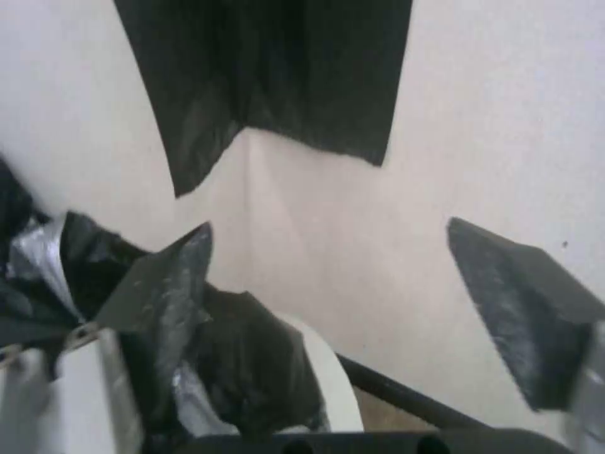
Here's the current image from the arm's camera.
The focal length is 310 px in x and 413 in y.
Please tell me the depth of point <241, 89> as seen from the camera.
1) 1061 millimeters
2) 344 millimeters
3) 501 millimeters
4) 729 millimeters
2) 344 millimeters
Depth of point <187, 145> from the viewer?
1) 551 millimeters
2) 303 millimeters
2) 303 millimeters
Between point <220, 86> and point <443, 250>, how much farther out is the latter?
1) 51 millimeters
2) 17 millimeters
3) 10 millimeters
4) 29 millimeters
1) 51 millimeters
